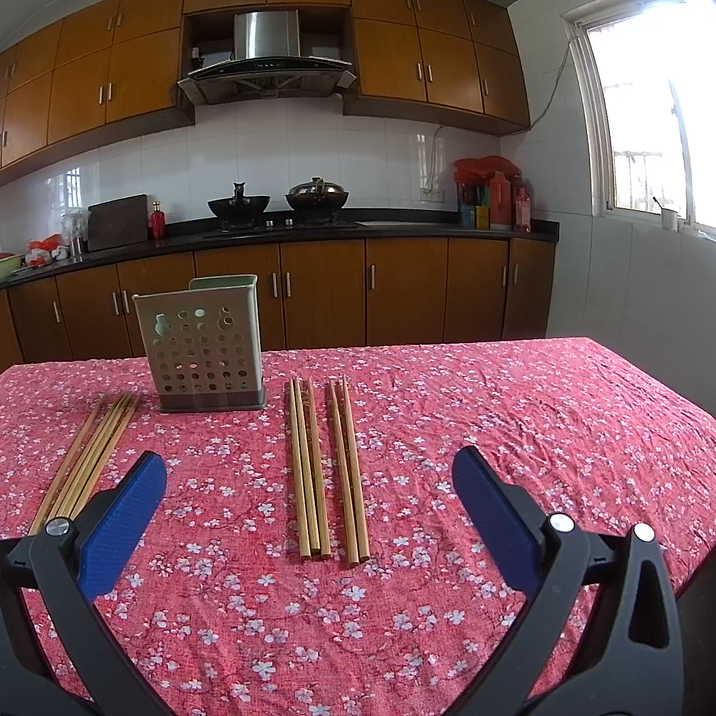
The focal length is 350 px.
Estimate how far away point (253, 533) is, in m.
0.218
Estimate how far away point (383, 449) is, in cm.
30.2
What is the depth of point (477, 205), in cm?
176.3
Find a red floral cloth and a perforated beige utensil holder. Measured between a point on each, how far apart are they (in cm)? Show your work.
Red floral cloth: at (219, 614), depth ≈ 15.6 cm
Perforated beige utensil holder: at (200, 334), depth ≈ 33.7 cm
Gap across the image ≈ 18.3 cm
Depth gap = 33.7 - 15.6 = 18.1 cm
Straight-line distance = sqrt(gap across the image^2 + depth gap^2) = sqrt(18.3^2 + 18.1^2) = 25.7 cm
